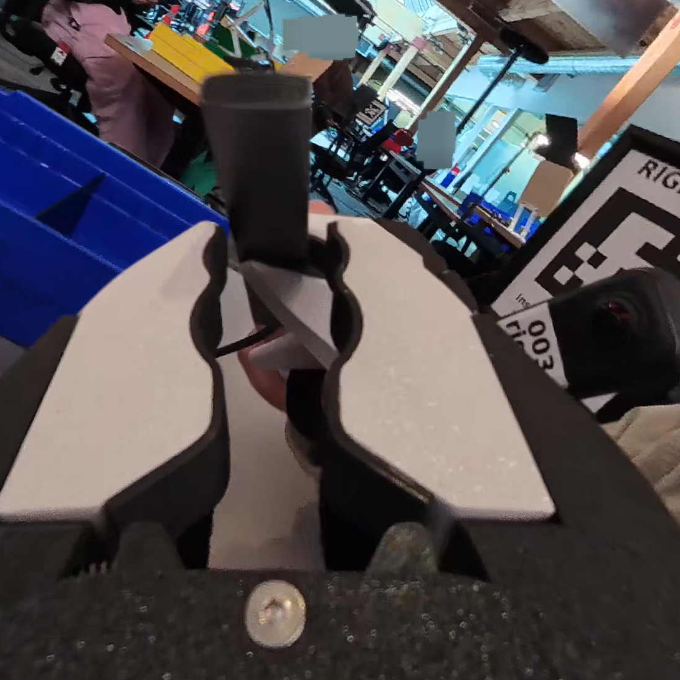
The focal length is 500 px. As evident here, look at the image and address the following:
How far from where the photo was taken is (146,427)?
7.2 cm

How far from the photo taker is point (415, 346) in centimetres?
8.9

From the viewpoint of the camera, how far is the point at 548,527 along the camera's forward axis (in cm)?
6.8

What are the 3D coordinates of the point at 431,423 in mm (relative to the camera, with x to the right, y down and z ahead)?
(12, 11, 77)

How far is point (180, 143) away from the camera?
1.632 meters

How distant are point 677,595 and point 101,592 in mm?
61

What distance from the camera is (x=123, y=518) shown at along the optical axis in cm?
6.4

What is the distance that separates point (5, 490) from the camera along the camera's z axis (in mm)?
63

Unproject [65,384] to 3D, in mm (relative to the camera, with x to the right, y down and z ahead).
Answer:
(-44, 7, 76)

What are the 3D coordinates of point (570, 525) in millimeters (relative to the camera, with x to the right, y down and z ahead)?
(27, 21, 68)

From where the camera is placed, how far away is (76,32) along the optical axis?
1.713m

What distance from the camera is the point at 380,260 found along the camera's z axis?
109mm

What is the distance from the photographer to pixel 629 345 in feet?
0.697
